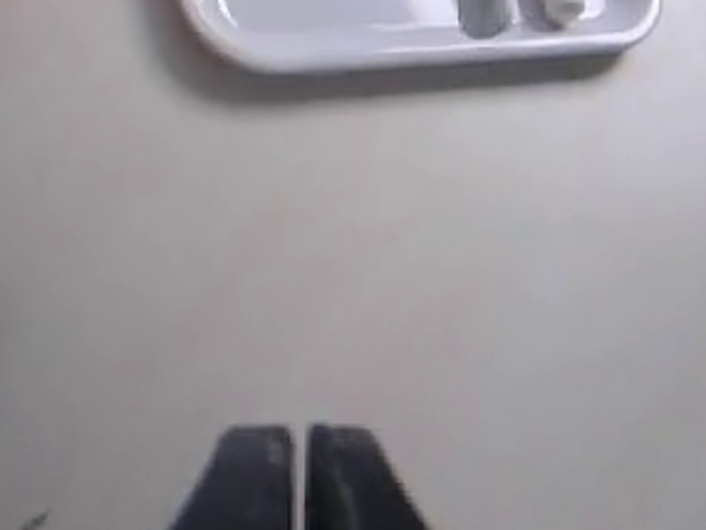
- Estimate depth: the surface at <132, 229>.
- Approx. 37.9 centimetres
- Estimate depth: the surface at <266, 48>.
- Approx. 41.5 centimetres
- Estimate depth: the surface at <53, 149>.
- Approx. 38.0 centimetres
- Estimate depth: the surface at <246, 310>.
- Approx. 38.2 centimetres
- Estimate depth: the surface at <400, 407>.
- Approx. 38.9 centimetres
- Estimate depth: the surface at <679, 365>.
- Approx. 43.0 centimetres
